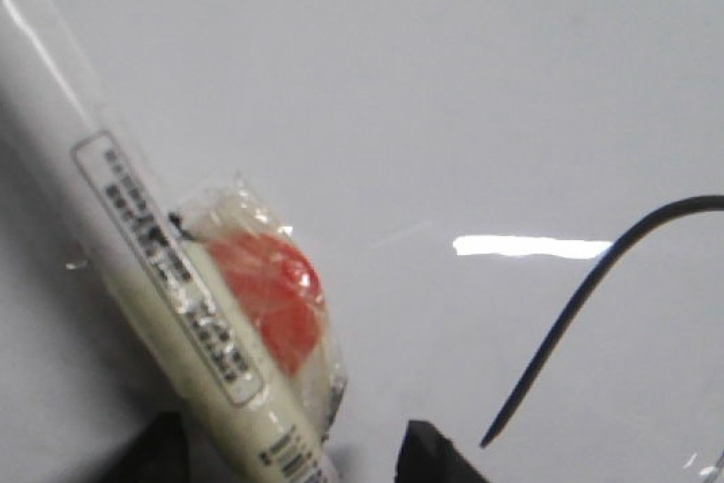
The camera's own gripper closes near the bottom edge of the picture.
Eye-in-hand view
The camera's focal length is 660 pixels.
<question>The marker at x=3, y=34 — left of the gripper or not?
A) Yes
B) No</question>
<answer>A) Yes</answer>
